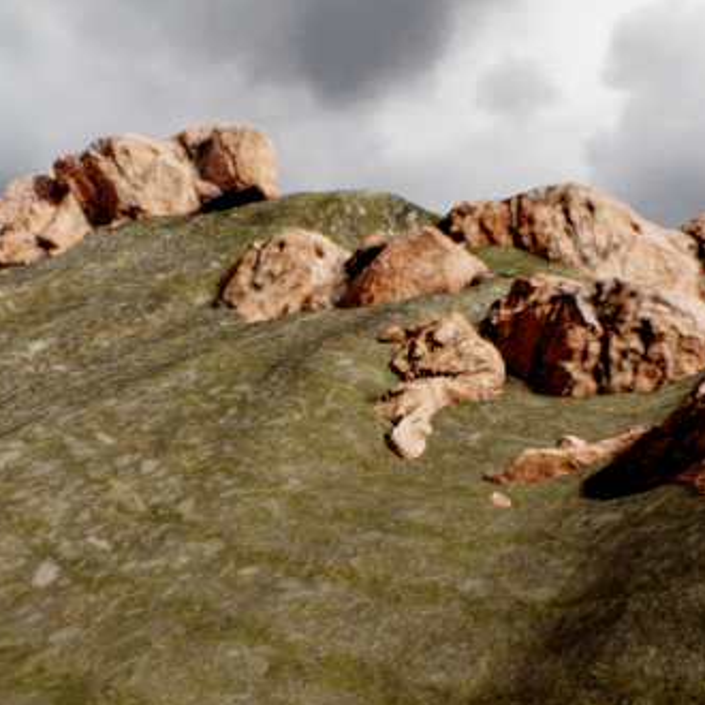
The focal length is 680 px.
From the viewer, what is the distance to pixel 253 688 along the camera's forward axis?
1277 cm

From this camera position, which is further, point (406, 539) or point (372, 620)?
point (406, 539)

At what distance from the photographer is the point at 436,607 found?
1446 cm

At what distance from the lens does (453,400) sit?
30529mm

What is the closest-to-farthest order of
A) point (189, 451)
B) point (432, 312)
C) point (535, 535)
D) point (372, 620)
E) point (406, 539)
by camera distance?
point (372, 620) < point (535, 535) < point (406, 539) < point (189, 451) < point (432, 312)

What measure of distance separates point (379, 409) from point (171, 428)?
892 cm

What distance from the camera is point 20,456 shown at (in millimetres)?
28872

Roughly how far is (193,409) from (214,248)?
4254cm

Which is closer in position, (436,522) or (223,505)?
(436,522)

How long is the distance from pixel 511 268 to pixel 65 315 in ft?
118

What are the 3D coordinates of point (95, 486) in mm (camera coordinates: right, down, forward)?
(-9567, 5117, 25730)

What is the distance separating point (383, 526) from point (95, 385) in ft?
79.2

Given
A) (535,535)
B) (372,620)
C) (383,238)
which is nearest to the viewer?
(372,620)

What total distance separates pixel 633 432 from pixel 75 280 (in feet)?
188

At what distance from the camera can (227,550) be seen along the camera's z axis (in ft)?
66.2

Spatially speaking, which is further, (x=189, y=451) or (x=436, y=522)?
(x=189, y=451)

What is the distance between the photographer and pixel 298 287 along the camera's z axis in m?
50.5

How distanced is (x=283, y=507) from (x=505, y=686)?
1278 centimetres

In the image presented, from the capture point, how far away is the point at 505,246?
6389 cm

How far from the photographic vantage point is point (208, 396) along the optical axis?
32.4 metres

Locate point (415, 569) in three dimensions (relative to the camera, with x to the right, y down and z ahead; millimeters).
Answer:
(1629, 5563, 16785)

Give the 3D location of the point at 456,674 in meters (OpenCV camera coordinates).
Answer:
(1.91, 5.90, 11.78)

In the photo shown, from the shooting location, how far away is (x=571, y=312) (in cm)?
3346
